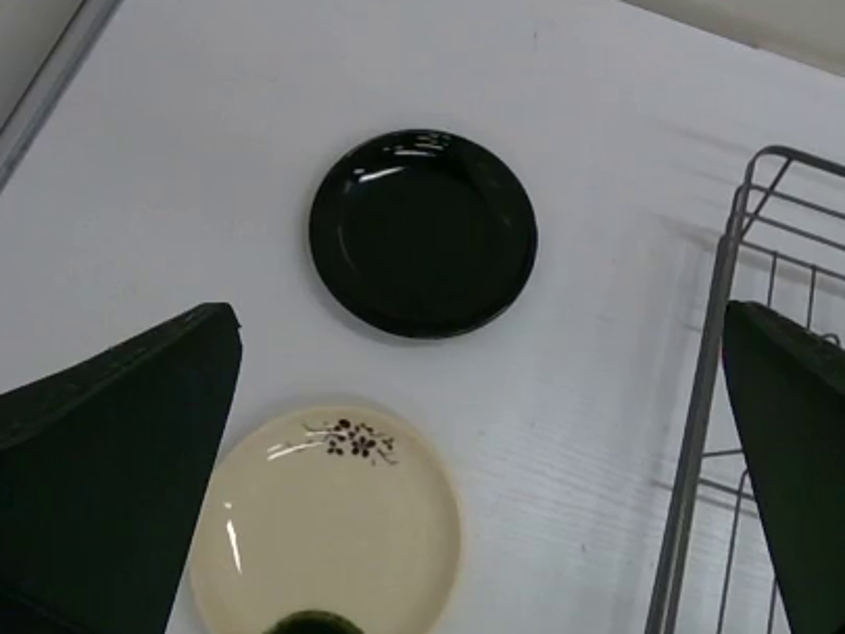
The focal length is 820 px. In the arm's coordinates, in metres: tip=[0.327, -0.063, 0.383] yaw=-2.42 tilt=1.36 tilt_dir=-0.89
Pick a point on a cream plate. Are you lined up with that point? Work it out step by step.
Cream plate: pixel (326, 530)
Where the gripper would land if lowered straight down: (374, 536)
Gap right in the image ≈ -0.028 m
Gap up in the image ≈ 0.003 m
Image right, in the arm's axes = (cos(yaw), sin(yaw)) = (cos(-2.42), sin(-2.42)) = (-0.751, -0.661)
Image up, in the arm's axes = (-sin(yaw), cos(yaw)) = (0.661, -0.751)
Move = gap right × image right + gap up × image up = -0.028 × (-0.751, -0.661) + 0.003 × (0.661, -0.751) = (0.023, 0.016) m
Goal = tip + move = (0.327, -0.063) + (0.023, 0.016) = (0.350, -0.047) m
Length of the move = √(0.023² + 0.016²) = 0.028 m
Lined up (within 0.02 m)? 0.028 ≥ 0.02, so no
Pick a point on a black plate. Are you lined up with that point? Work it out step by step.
Black plate: pixel (424, 230)
Where the gripper would land if lowered straight down: (374, 536)
Gap right in the image ≈ 0.019 m
Gap up in the image ≈ 0.195 m
Image right, in the arm's axes = (cos(yaw), sin(yaw)) = (cos(-2.42), sin(-2.42)) = (-0.751, -0.661)
Image up, in the arm's axes = (-sin(yaw), cos(yaw)) = (0.661, -0.751)
Move = gap right × image right + gap up × image up = 0.019 × (-0.751, -0.661) + 0.195 × (0.661, -0.751) = (0.115, -0.159) m
Goal = tip + move = (0.327, -0.063) + (0.115, -0.159) = (0.442, -0.222) m
Length of the move = √(0.115² + (-0.159)²) = 0.196 m
Lined up (within 0.02 m)? 0.196 ≥ 0.02, so no
